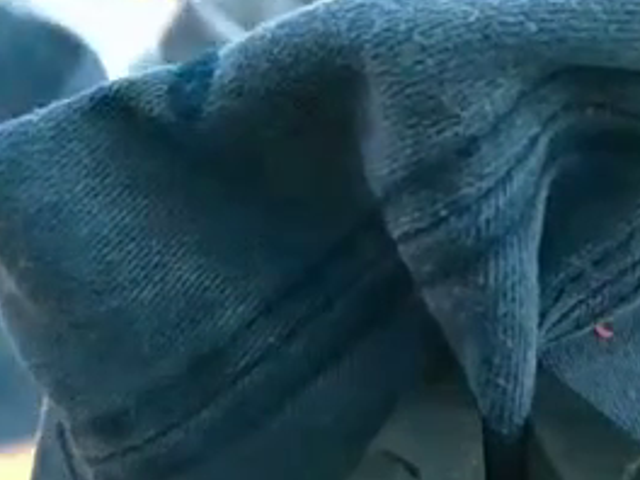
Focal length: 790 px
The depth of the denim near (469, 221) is 90 millimeters.
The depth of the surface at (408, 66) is 89 millimeters.
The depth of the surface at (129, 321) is 106 millimeters.
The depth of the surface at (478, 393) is 88 millimeters.
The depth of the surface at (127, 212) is 105 millimeters.
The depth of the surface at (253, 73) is 97 millimeters.
